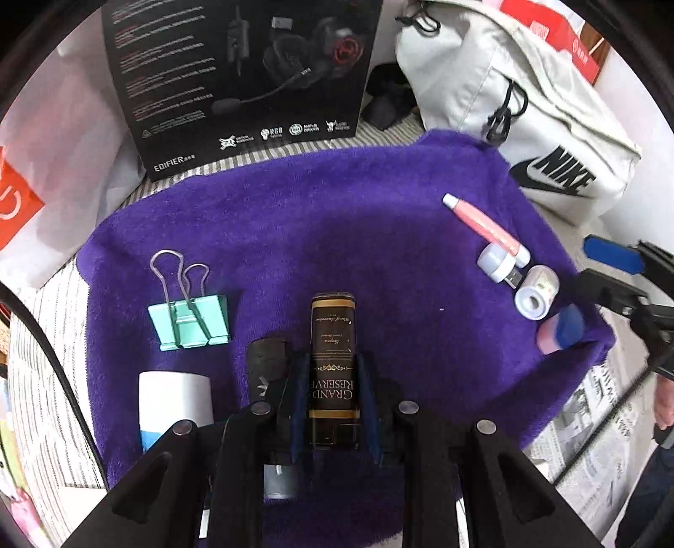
Check which of the teal binder clip at (189, 320) and the spot at pixel (150, 176) is farther from the camera.
Answer:
the spot at pixel (150, 176)
Checking: how far is the teal binder clip at (189, 320) from the purple towel at (337, 219)?
Answer:
112mm
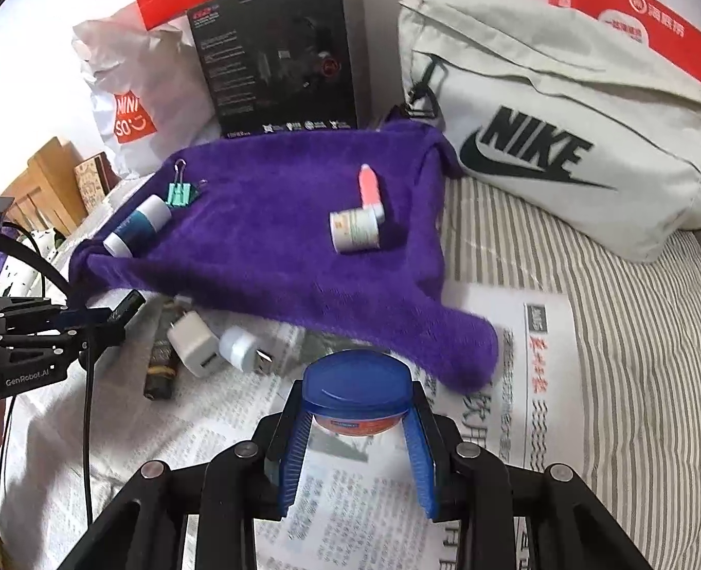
Check which of the blue-lidded jar at (357, 389) and the spot at pixel (356, 459) is farther from the camera.
Answer:
the spot at pixel (356, 459)
Checking: how far is the spot at pixel (399, 431) from the spot at pixel (179, 119)?
Answer:
470mm
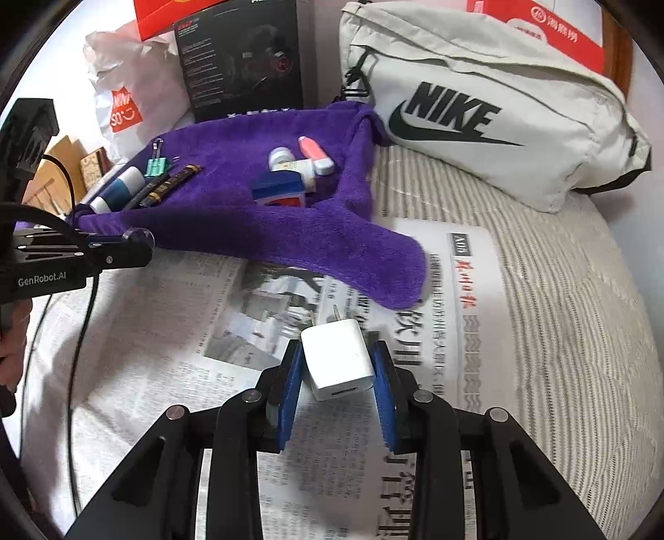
Check which of the white charger plug at (338, 369) and the spot at pixel (376, 307) is farther from the camera.
Answer:
the spot at pixel (376, 307)
Checking: how far is the spot at pixel (376, 307) from the white charger plug at (338, 369)?
Answer:
51mm
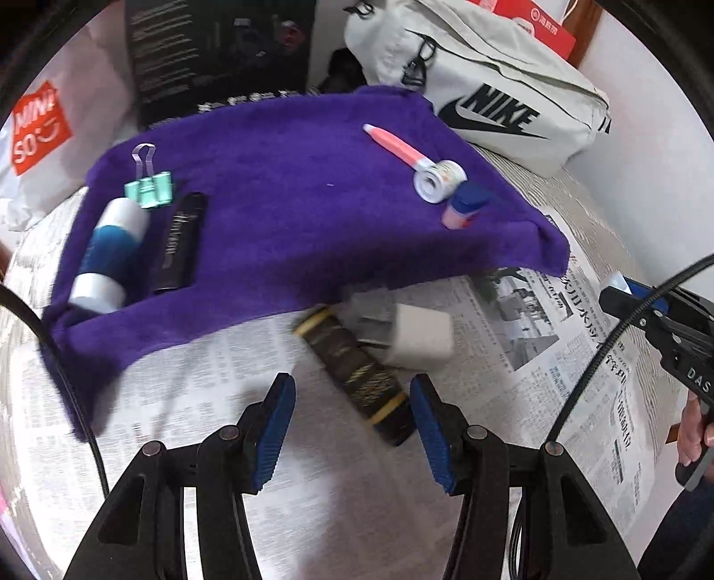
Check which of the green binder clip at (150, 190) and the newspaper at (214, 384) is farther from the camera.
Answer:
the green binder clip
Checking: how far is the green binder clip at (150, 190) from the white charger at (420, 339)?
Answer:
215mm
